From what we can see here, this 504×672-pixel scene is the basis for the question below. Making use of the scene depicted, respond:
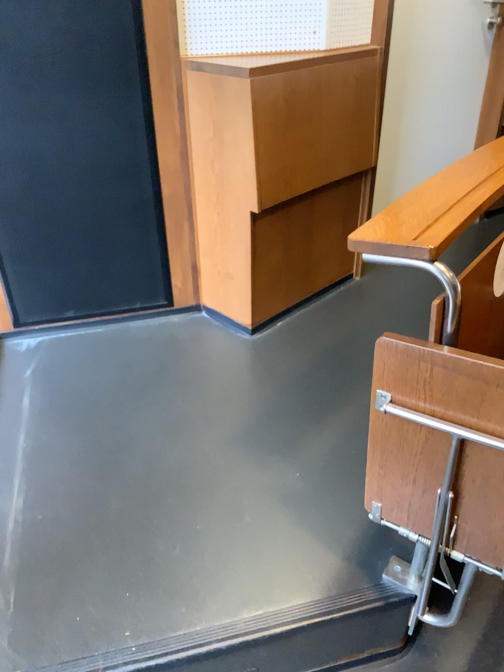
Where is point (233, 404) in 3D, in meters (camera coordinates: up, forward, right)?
(-0.23, 1.73, -0.05)

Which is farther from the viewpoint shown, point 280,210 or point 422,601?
point 280,210

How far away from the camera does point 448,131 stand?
2.62 metres

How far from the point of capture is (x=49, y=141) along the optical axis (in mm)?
1749

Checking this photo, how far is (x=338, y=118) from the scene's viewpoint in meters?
1.94

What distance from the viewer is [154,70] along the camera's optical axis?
5.67 ft

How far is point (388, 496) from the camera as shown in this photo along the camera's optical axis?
3.48 feet

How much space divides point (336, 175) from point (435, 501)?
53.1 inches

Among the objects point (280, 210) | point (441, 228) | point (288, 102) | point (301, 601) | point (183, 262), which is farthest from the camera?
point (183, 262)

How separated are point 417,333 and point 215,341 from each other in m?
0.73

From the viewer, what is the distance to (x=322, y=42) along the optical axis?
186 centimetres

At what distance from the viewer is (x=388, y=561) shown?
4.07ft

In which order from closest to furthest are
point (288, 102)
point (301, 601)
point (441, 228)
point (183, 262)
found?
point (441, 228), point (301, 601), point (288, 102), point (183, 262)

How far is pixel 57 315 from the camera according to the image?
2.06m

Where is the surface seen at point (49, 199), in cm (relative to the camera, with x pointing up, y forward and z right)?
(42, 184, -66)

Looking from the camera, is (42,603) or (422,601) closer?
(42,603)

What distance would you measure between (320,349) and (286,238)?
0.41m

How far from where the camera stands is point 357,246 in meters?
0.92

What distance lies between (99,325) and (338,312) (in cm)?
92

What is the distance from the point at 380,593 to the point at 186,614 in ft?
1.36

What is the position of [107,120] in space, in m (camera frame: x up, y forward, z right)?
(0.65, 1.76, -0.45)

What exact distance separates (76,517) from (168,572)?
0.29 meters

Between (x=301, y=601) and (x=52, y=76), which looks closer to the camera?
(x=301, y=601)
